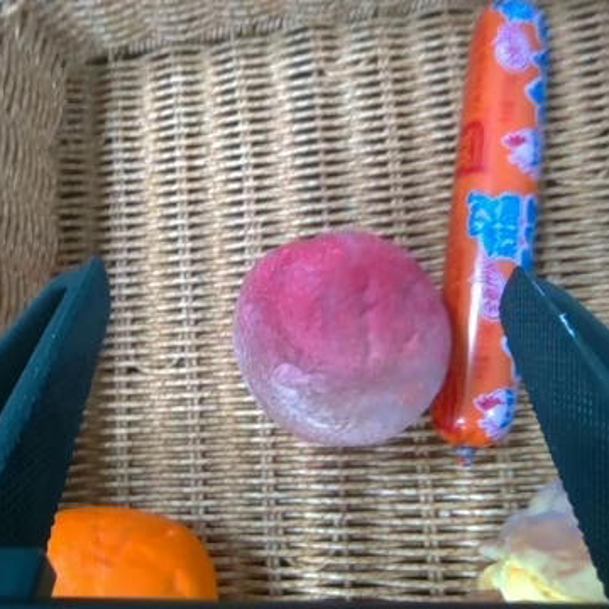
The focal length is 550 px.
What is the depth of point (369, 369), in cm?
16.0
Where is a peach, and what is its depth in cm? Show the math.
Location: (344, 339)
Endpoints: (232, 338), (449, 338)
Size in the image = 449 − 232 = 217 px
True size ≈ 6.7 cm
Depth = focal length × true size ÷ size in the image = 550 × 6.7 ÷ 217 = 17.0 cm
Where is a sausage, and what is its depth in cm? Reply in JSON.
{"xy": [496, 222], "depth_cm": 18.9}
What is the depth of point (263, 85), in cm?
24.3
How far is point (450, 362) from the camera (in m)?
0.186
